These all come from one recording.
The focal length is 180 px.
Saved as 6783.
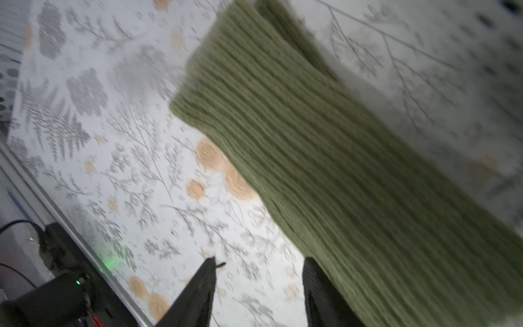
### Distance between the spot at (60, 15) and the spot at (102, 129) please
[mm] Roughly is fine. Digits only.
134

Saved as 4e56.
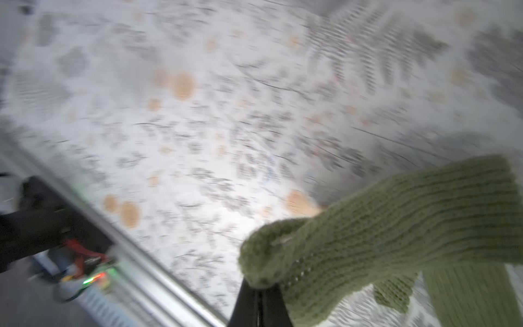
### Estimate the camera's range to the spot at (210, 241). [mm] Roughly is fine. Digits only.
259

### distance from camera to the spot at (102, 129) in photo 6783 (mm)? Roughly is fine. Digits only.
222

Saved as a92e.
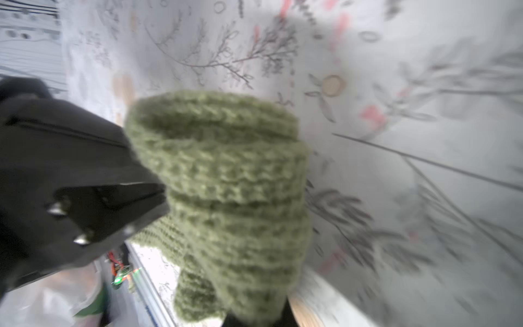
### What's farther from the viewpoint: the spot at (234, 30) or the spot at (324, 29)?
spot at (234, 30)

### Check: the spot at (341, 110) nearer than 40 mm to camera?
no

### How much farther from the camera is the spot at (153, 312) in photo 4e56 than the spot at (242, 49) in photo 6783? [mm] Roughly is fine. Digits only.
142

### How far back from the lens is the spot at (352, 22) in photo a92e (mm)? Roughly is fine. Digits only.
69

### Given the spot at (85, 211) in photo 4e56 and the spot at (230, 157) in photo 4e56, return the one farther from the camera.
spot at (85, 211) in photo 4e56

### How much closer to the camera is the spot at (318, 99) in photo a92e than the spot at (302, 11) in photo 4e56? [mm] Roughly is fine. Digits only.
152

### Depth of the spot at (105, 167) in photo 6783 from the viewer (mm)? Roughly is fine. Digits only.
229

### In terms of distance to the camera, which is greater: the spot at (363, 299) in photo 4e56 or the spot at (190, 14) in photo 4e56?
spot at (190, 14) in photo 4e56

